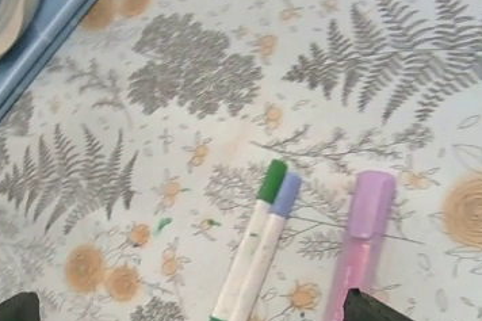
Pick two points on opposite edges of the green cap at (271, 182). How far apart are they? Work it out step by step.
Real span ≈ 3.0 cm
Edges: (264, 201), (281, 161)
Apparent span = √((281 - 264)² + (201 - 161)²) = 43 px
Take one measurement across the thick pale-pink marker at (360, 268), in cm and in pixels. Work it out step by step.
Real span ≈ 2.2 cm
Edges: (337, 263), (374, 272)
Apparent span = √((374 - 337)² + (272 - 263)²) = 38 px
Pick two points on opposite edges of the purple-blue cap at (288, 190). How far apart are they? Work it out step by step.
Real span ≈ 3.0 cm
Edges: (278, 214), (296, 175)
Apparent span = √((296 - 278)² + (214 - 175)²) = 43 px
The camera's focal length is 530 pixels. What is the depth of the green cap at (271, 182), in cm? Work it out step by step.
Depth = focal length · real span / apparent span = 530 · 3.0 / 43 = 37.0 cm
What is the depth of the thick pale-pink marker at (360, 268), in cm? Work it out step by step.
Depth = focal length · real span / apparent span = 530 · 2.2 / 38 = 30.7 cm
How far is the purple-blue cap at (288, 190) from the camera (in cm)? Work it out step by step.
Depth = focal length · real span / apparent span = 530 · 3.0 / 43 = 37.0 cm
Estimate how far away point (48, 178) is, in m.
0.47
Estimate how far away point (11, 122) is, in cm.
50.8
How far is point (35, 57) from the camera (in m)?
0.49
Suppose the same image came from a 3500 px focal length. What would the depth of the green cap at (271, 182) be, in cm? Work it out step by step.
Depth = focal length · real span / apparent span = 3500 · 3.0 / 43 = 244.2 cm
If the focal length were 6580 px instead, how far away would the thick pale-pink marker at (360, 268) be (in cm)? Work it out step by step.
Depth = focal length · real span / apparent span = 6580 · 2.2 / 38 = 380.9 cm
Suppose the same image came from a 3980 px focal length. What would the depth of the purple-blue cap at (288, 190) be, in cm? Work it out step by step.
Depth = focal length · real span / apparent span = 3980 · 3.0 / 43 = 277.7 cm
